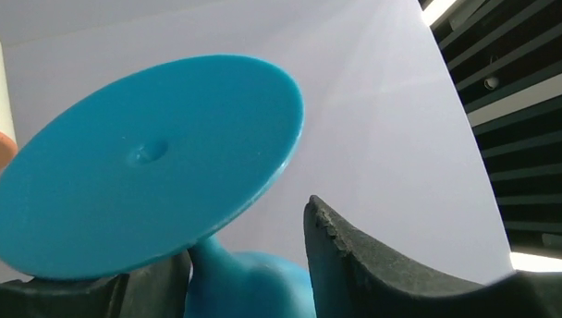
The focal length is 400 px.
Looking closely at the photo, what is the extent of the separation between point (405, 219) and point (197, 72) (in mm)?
640

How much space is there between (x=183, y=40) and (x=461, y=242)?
603 mm

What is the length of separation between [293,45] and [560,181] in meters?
2.01

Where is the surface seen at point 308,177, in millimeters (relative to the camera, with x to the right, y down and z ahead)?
(46, 31, 694)

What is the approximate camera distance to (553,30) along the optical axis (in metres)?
1.91

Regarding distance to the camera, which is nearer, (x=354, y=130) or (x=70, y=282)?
(x=70, y=282)

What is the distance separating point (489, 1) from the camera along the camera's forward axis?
2224 millimetres

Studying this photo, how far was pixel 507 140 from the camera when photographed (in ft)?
7.84

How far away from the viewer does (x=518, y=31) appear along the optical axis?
210.6cm

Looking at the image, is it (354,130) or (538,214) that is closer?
(354,130)

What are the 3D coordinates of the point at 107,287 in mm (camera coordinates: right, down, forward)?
(-29, 21, 65)

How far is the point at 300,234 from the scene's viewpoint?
2.221 ft

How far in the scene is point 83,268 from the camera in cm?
7.3

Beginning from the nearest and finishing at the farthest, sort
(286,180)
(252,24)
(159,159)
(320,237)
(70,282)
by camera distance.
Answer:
(70,282) → (159,159) → (320,237) → (286,180) → (252,24)

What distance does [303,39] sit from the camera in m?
0.74

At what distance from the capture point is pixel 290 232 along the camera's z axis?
67.7cm

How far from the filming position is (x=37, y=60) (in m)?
0.70

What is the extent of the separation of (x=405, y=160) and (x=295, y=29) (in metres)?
0.31

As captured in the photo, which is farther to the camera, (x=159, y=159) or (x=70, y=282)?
(x=159, y=159)

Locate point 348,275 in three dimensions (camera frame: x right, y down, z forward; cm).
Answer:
(1.3, 2.3, 7.9)

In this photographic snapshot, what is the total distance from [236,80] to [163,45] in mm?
682

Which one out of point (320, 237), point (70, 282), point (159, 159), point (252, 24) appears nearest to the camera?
point (70, 282)

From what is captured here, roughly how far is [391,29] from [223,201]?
75.6 centimetres
